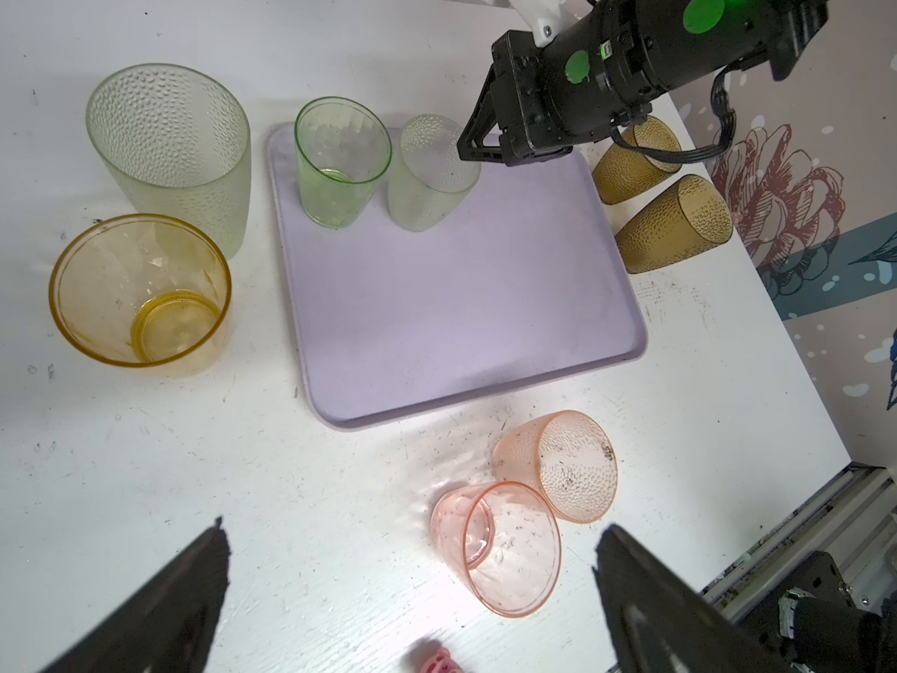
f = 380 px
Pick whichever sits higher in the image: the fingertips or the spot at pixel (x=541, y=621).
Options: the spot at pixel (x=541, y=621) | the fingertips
the fingertips
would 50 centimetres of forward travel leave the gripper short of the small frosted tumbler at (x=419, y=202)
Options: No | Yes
No
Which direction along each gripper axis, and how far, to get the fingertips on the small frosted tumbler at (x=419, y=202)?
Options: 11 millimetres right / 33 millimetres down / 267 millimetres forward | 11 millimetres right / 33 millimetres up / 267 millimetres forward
11 millimetres right / 33 millimetres up / 267 millimetres forward
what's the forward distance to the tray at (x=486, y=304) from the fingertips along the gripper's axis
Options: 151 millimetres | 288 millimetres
288 millimetres
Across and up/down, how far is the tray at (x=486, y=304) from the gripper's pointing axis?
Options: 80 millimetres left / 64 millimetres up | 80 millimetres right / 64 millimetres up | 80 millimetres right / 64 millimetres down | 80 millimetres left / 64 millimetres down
80 millimetres right / 64 millimetres down
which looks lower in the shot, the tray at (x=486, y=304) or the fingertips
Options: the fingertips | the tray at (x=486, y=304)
the fingertips
